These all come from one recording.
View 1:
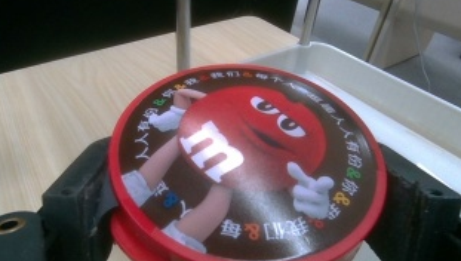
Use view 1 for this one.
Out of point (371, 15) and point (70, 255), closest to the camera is point (70, 255).
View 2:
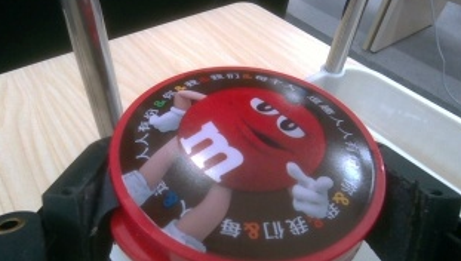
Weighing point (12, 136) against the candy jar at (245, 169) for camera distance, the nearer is the candy jar at (245, 169).
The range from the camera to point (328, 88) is 23.7 cm.
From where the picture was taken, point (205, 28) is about 41.7 cm away.
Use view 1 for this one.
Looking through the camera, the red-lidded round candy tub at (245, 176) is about 7.5 cm away.
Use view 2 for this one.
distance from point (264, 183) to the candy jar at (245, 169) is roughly 0.5 cm
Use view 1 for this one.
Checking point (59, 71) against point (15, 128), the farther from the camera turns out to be point (59, 71).
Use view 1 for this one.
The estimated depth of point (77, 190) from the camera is 6.4 cm.
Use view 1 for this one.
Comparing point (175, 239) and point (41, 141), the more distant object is point (41, 141).
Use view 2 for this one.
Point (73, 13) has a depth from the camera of 9.6 cm.
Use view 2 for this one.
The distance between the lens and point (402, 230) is 7.8 cm.
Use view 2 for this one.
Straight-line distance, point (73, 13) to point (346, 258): 10.0 cm.
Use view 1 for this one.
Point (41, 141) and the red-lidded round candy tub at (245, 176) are 32.7 cm apart.
